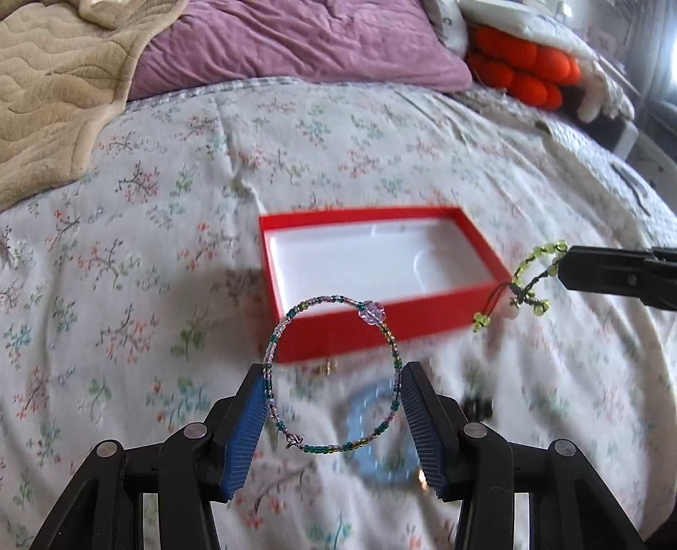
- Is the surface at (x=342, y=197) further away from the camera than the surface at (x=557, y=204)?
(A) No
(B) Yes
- A
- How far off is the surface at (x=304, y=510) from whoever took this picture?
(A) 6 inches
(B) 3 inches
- A
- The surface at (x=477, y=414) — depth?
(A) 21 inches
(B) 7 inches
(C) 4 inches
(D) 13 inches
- B
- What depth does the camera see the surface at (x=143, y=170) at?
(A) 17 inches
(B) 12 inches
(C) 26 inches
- B
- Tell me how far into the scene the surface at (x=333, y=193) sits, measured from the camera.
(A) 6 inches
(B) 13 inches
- B
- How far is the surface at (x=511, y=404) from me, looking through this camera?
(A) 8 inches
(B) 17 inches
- A
